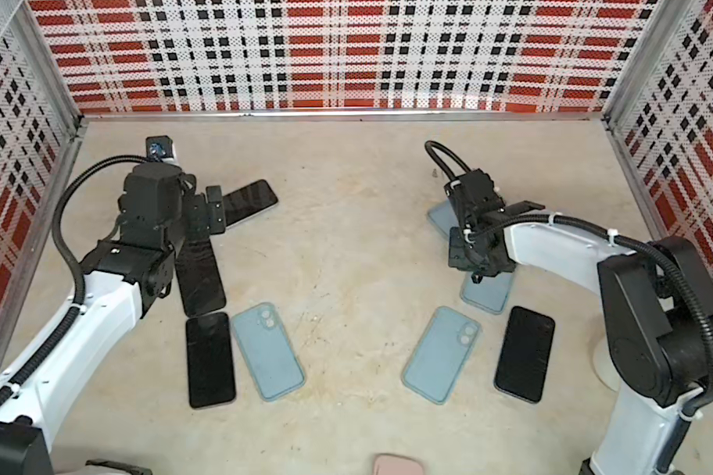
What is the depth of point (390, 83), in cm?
124.7
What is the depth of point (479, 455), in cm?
81.5
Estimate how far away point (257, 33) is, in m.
1.132
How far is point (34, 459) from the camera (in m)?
0.412
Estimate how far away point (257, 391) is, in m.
0.864
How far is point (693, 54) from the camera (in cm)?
102.2
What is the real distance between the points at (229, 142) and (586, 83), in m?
0.767
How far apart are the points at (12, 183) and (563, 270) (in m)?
0.945
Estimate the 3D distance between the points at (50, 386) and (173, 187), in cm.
25.7
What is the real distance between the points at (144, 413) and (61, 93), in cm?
68.4
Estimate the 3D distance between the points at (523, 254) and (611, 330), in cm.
16.0
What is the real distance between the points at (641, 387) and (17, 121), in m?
1.060
